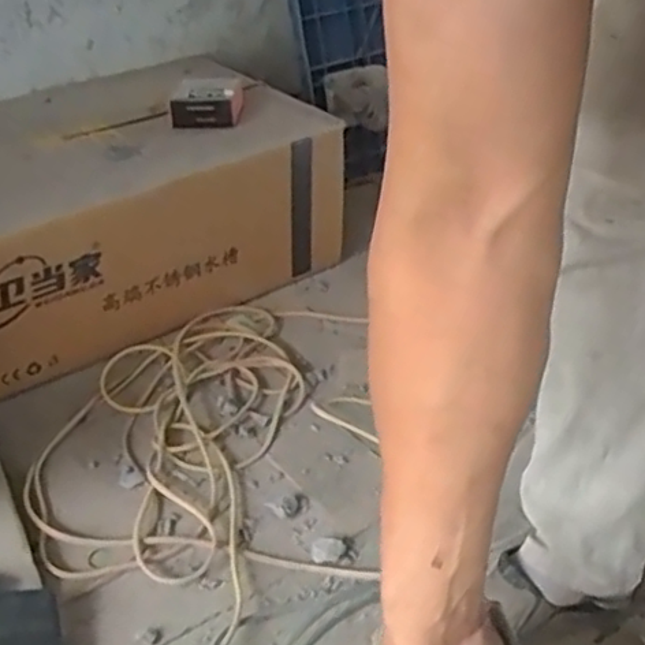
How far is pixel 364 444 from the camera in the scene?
1044 mm

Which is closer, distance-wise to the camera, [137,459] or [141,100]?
[137,459]

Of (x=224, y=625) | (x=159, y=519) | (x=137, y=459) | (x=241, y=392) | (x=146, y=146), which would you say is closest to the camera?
(x=224, y=625)

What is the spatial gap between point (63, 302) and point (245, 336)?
0.29 meters

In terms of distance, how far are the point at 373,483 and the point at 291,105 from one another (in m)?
0.66

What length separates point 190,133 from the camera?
1297 millimetres

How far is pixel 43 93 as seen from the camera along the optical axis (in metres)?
1.46

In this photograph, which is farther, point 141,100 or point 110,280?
point 141,100

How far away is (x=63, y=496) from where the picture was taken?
96.0 centimetres

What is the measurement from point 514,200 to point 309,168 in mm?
948

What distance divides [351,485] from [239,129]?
2.106 ft

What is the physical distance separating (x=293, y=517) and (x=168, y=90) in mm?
891

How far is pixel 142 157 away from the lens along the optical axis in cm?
128.6

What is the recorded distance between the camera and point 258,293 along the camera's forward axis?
53.56 inches

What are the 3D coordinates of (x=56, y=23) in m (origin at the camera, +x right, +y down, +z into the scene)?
(-0.515, -0.578, 1.517)

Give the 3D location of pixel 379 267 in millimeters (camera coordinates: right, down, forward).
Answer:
(30, -29, 425)

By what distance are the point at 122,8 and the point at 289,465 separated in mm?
1044

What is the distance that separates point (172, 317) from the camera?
1.26 metres

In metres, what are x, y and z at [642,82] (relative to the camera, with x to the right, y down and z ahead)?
(0.204, -0.153, 0.526)

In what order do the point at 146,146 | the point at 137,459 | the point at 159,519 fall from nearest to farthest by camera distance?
the point at 159,519 < the point at 137,459 < the point at 146,146

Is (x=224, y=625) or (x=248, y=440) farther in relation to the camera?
(x=248, y=440)

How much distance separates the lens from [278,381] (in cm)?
115.7

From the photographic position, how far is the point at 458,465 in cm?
45.2
